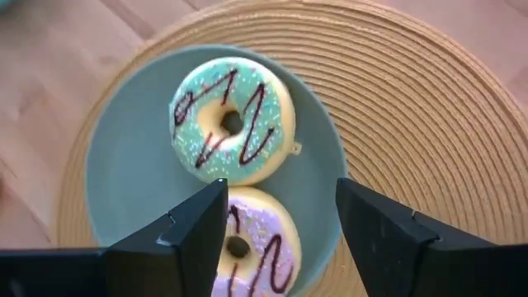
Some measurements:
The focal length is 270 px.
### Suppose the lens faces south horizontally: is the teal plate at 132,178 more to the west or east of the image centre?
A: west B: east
B

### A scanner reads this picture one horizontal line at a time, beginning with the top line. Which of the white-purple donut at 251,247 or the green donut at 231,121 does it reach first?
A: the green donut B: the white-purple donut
A

